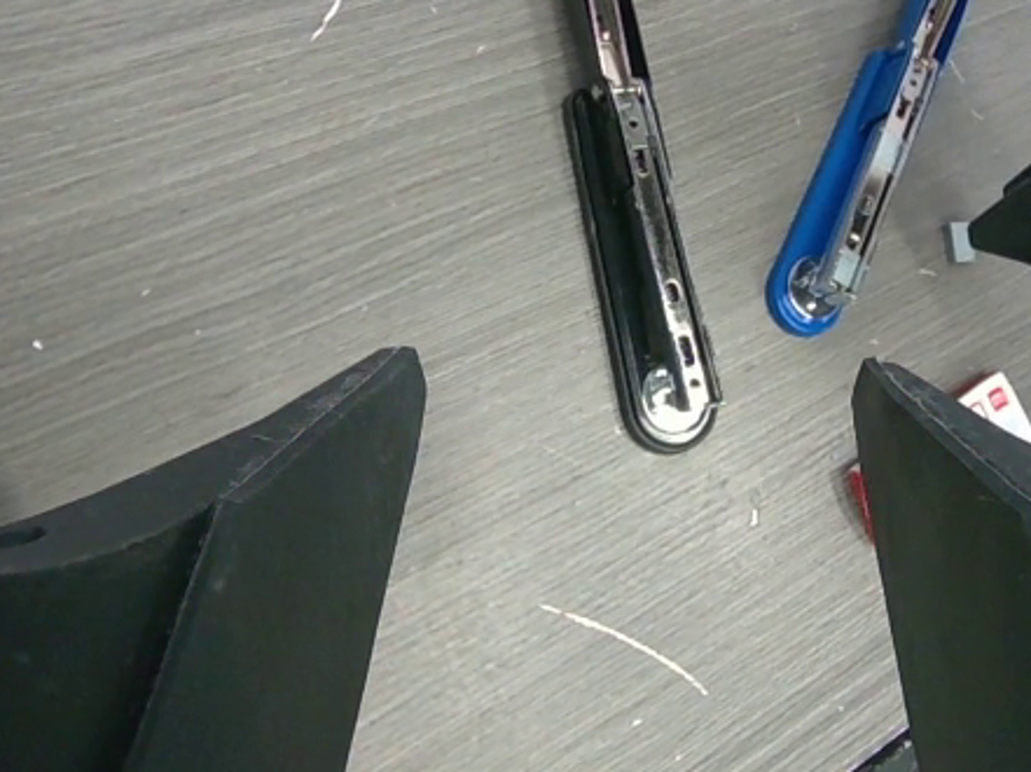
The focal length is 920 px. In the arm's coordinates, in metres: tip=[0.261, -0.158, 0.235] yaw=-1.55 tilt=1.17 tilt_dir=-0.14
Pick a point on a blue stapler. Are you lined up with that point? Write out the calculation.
Blue stapler: at (821, 263)
Where the gripper would land if lowered straight down: (430, 444)
Gap right in the image ≈ 0.162 m
Gap up in the image ≈ 0.083 m
Image right, in the arm's axes = (cos(yaw), sin(yaw)) = (cos(-1.55), sin(-1.55)) = (0.021, -1.000)
Image up, in the arm's axes = (-sin(yaw), cos(yaw)) = (1.000, 0.021)
Move = gap right · image right + gap up · image up = 0.162 · (0.021, -1.000) + 0.083 · (1.000, 0.021) = (0.086, -0.160) m
New position = tip + move = (0.261, -0.158) + (0.086, -0.160) = (0.347, -0.318) m
Length of the move = √(0.086² + (-0.160)²) = 0.182 m
Lined up (within 0.02 m)? 0.182 ≥ 0.02, so no
